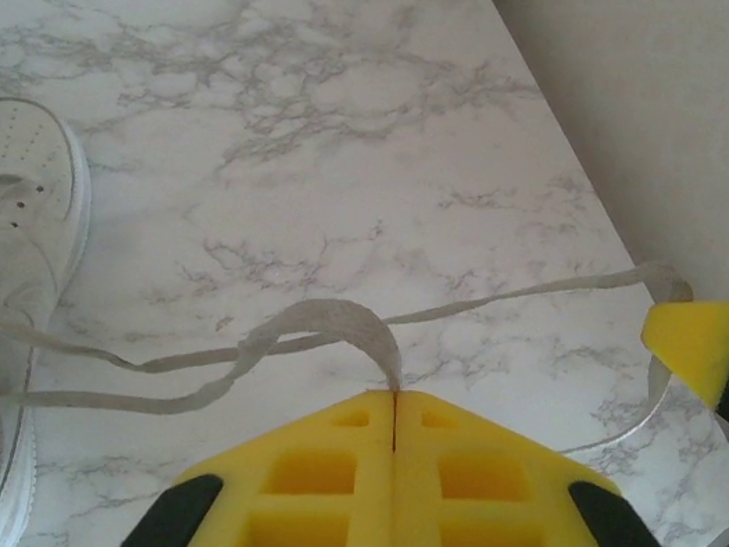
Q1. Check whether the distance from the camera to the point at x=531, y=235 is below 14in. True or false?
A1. False.

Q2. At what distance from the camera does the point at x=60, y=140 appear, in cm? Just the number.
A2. 34

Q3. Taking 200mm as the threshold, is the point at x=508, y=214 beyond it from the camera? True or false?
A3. True.

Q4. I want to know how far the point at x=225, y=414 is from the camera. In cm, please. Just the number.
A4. 37

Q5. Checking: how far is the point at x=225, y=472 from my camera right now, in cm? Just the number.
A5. 7

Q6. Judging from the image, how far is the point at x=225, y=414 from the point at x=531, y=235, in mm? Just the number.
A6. 324

